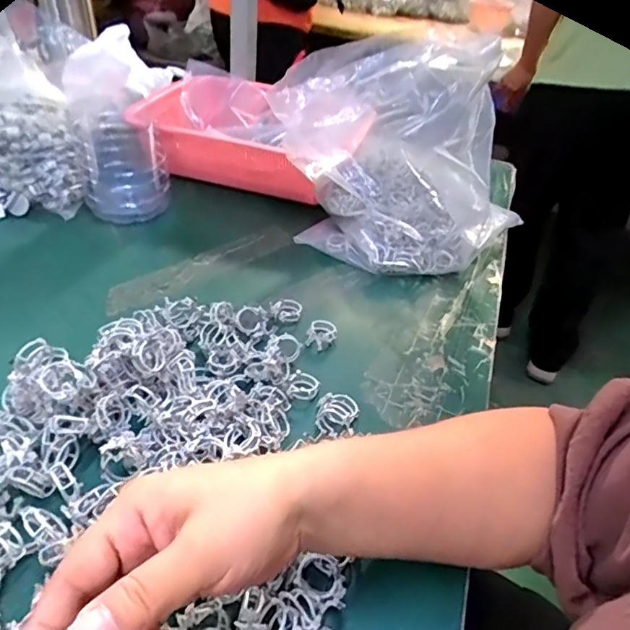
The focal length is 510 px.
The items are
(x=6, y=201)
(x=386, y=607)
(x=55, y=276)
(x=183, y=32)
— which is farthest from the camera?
(x=183, y=32)

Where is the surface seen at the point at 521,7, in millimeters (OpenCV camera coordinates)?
(436, -649, 1078)

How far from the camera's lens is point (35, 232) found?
0.567 metres

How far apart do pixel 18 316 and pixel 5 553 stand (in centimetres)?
27.0

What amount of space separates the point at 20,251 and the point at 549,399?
1396 mm

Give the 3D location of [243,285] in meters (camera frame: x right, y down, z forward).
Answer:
(-0.074, -0.031, 0.528)

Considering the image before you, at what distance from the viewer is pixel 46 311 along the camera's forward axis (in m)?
0.507

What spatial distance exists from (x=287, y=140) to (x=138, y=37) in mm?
1474

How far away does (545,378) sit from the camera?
4.782 ft

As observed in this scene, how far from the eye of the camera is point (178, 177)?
65.9 centimetres

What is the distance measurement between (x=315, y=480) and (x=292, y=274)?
1.061 feet

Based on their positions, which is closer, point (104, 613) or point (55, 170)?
point (104, 613)

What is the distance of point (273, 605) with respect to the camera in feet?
0.913

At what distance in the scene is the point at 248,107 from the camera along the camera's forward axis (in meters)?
0.720

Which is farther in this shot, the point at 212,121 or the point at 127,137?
the point at 212,121

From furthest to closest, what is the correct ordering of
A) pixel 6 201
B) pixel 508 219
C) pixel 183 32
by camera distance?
pixel 183 32 > pixel 508 219 > pixel 6 201

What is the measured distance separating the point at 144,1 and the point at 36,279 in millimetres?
1440

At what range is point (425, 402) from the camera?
424mm

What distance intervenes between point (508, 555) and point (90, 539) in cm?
22.9

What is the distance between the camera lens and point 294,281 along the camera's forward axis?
0.531 meters

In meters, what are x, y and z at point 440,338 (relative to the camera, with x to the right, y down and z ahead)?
(0.119, 0.022, 0.486)

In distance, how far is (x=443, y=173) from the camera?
540mm
